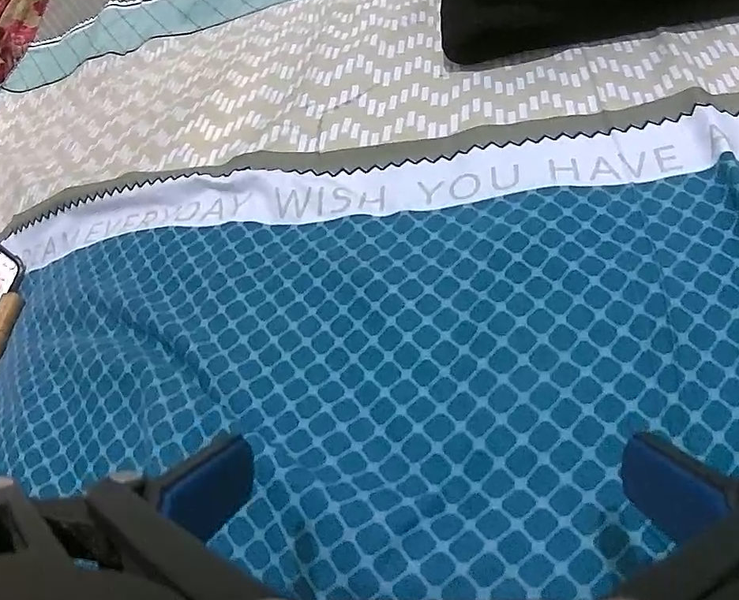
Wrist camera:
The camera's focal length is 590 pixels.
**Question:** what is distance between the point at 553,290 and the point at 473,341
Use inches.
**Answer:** Roughly 1.6in

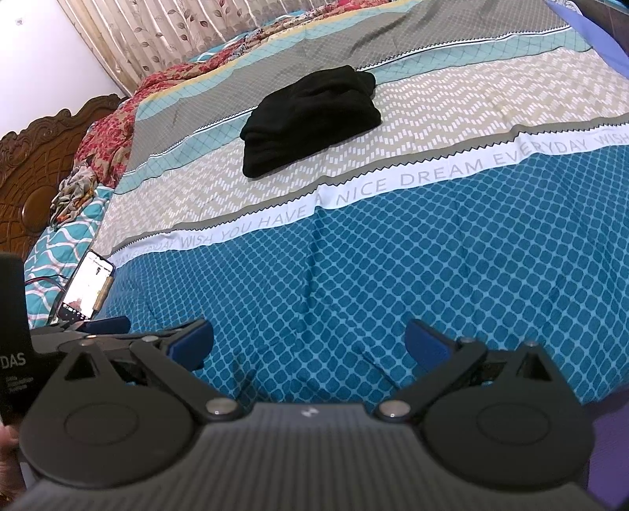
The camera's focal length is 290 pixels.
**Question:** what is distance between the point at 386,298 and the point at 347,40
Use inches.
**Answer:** Roughly 26.1in

